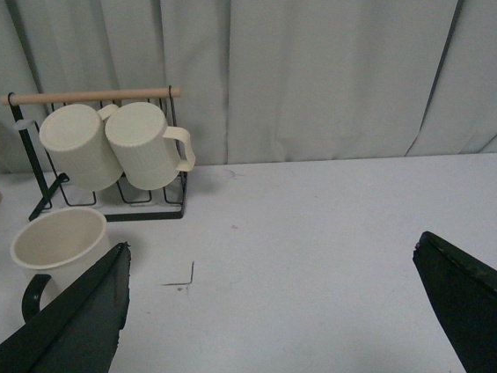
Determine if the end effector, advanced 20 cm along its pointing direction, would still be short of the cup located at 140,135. yes
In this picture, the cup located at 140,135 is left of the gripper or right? left
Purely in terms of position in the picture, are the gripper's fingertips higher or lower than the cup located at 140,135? lower
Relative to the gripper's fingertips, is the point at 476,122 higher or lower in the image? higher
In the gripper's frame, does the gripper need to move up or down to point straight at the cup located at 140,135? down
